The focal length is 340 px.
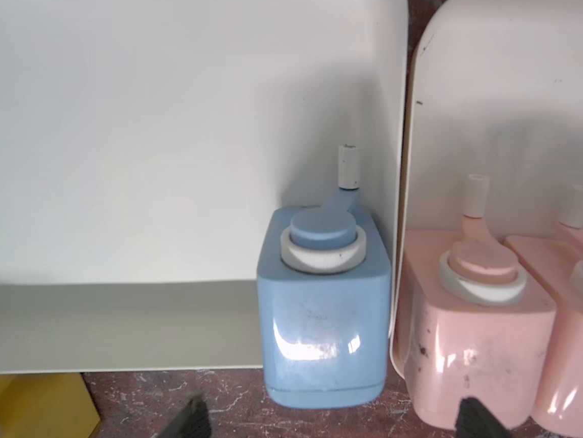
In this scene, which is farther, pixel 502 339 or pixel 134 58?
pixel 134 58

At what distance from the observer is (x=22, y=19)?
0.180 metres

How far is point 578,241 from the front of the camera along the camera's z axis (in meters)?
0.154

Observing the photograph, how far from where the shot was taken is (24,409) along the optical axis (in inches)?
8.89

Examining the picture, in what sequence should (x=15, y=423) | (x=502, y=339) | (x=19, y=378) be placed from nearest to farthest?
(x=502, y=339)
(x=15, y=423)
(x=19, y=378)

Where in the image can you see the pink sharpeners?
(475, 331)

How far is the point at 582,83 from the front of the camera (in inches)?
6.19

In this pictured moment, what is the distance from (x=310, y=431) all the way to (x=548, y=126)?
10.00 inches

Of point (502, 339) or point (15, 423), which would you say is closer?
point (502, 339)

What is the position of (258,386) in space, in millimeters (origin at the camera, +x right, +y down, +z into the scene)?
(-23, 115, 256)

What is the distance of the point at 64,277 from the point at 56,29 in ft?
0.441

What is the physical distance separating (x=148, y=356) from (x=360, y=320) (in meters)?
0.135

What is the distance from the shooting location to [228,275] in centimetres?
22.2

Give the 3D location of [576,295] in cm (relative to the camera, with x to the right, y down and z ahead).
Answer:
(12.2, 3.1, 13.2)

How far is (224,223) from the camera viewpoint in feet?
0.684

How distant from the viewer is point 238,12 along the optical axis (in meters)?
0.167

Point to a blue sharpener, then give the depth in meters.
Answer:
[323,325], 0.132 meters

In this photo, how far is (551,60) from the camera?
0.155 m

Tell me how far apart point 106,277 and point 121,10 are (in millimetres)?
143
